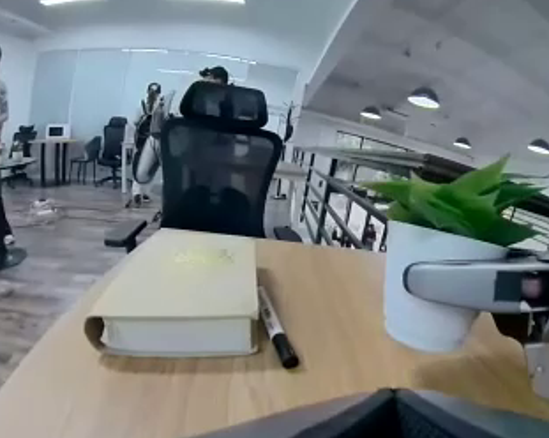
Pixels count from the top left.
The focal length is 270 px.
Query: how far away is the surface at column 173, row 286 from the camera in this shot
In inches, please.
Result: 11.4 inches
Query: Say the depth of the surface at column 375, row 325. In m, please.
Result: 0.302 metres
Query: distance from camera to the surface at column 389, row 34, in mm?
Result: 4067 millimetres
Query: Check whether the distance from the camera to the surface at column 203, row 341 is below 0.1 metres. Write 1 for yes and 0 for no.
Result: 0
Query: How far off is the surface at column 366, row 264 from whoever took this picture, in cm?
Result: 51.0 centimetres
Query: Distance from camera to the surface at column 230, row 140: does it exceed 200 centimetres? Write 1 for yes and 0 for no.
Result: 0
